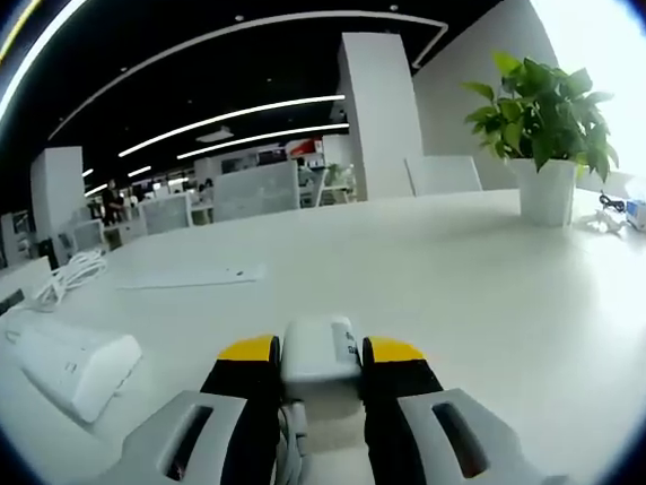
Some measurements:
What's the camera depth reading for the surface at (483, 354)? 0.12 m.
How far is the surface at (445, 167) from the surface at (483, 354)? 1.14 m.
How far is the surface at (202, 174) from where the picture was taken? 4.02 m.
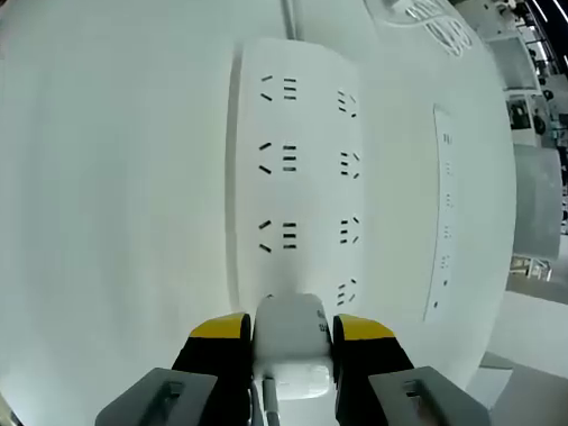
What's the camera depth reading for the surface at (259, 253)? 0.14 m.
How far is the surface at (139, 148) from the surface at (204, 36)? 0.10 m.
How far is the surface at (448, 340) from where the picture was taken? 0.32 m.
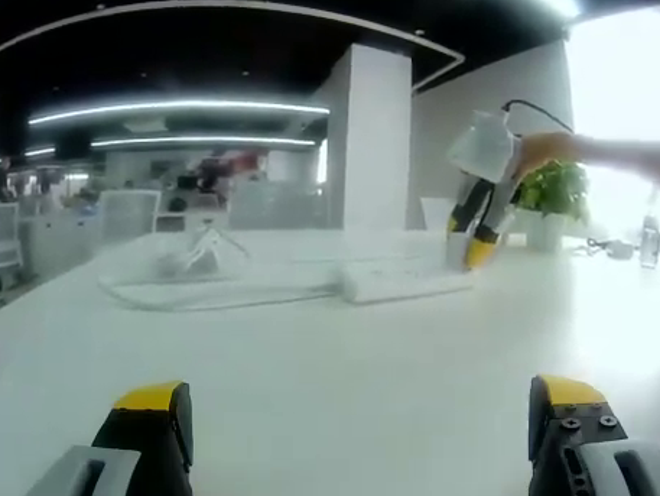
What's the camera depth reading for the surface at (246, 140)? 4.01 m.
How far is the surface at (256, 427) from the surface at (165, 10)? 3.21 m.
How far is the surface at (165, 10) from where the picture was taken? 1.86 m.
